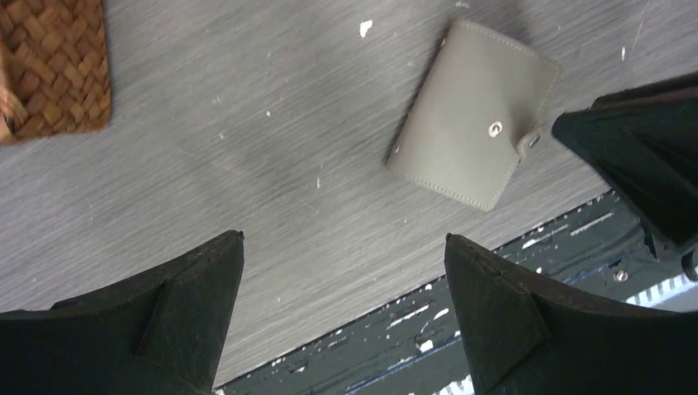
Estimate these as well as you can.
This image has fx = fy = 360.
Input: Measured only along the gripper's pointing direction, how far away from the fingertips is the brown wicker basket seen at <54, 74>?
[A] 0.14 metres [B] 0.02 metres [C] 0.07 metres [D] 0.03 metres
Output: C
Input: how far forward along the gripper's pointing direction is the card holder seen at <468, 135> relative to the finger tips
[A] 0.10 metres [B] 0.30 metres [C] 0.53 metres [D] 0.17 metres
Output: A
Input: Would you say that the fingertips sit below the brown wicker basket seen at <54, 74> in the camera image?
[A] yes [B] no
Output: A
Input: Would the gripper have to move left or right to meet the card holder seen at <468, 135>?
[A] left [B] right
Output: B
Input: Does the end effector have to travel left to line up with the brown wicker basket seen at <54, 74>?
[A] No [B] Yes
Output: B
